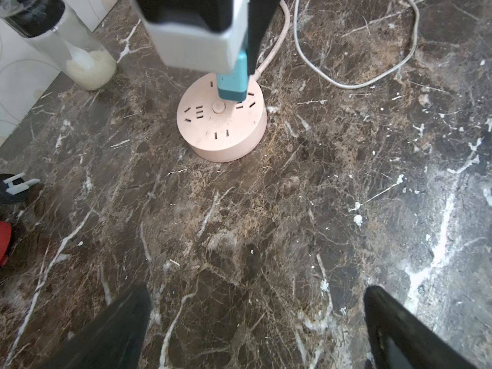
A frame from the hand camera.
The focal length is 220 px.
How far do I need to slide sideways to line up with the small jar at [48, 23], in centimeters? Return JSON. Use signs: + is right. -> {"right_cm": -24}
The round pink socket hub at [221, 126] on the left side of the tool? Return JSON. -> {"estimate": true}
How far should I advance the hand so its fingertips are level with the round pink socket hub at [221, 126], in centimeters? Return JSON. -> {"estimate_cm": 17}
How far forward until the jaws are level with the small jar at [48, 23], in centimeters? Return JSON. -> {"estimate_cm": 24}
